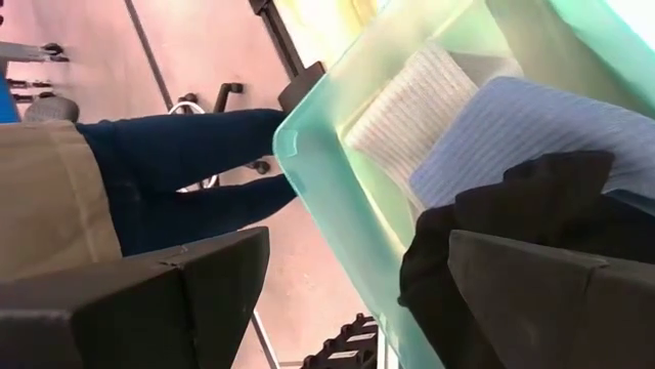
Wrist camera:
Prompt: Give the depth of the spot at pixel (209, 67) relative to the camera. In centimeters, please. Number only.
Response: 173.0

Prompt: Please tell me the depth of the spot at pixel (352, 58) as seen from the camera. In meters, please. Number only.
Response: 0.206

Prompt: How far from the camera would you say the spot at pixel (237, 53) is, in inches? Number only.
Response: 62.4

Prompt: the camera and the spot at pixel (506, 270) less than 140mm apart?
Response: yes

